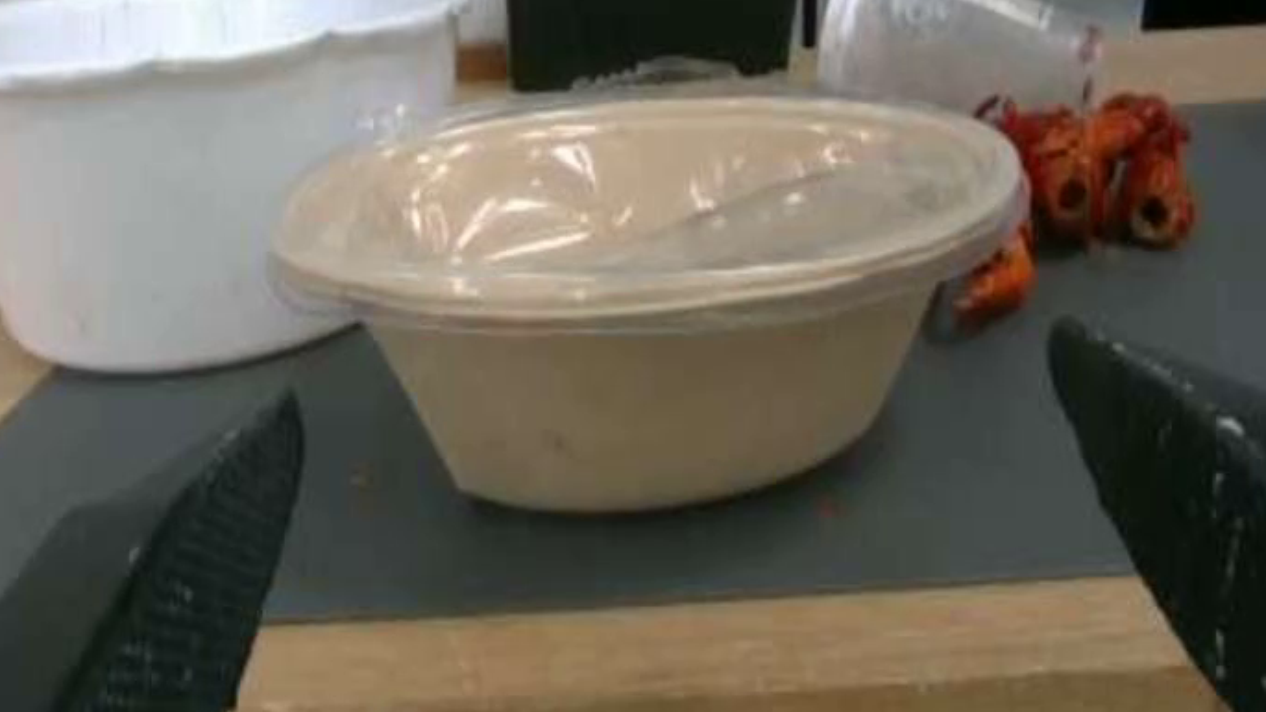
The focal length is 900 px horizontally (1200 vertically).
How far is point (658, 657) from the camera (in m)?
0.20
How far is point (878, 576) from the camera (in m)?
0.22
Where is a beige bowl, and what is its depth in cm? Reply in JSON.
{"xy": [653, 298], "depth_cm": 18.4}
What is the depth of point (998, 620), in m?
0.21
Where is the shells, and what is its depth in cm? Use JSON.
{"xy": [1093, 176], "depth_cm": 37.7}
